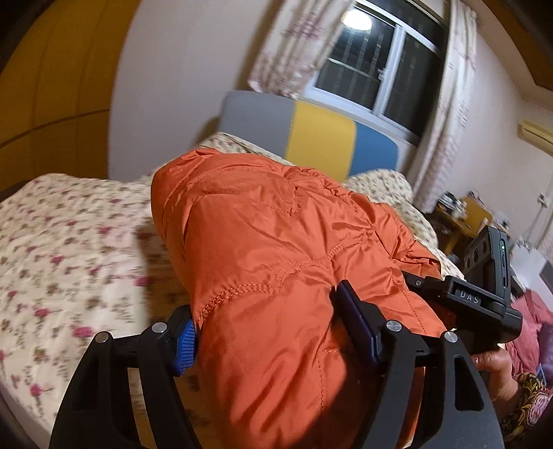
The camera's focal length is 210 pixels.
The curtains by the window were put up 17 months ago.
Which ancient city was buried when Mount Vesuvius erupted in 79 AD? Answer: Pompeii
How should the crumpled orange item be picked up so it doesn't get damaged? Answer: Grip a thick fold gently and lift slowly, so the seams aren't strained.
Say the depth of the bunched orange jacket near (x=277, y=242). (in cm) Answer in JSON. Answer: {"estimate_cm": 12.3}
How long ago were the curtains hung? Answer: 17 months ago
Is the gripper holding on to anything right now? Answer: Yes, its dark fingers are against a bunched-up rusty orange garment.
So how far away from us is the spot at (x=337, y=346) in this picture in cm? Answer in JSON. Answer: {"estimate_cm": 8.8}
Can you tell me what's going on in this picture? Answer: A bunched-up rusty orange garment is held in front of the camera by dark gripper fingers, in a bedroom with flower-patterned fabrics and a large window.
